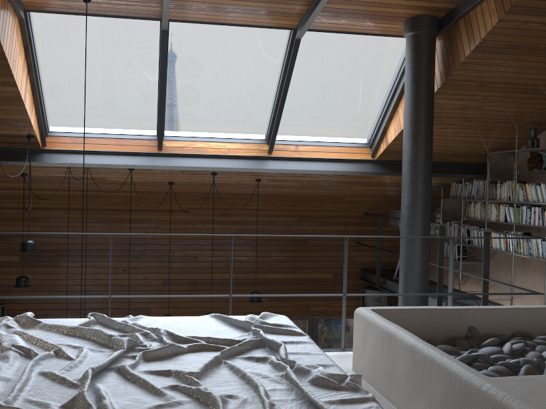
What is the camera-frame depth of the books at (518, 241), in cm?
672.5
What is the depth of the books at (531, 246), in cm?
649.2
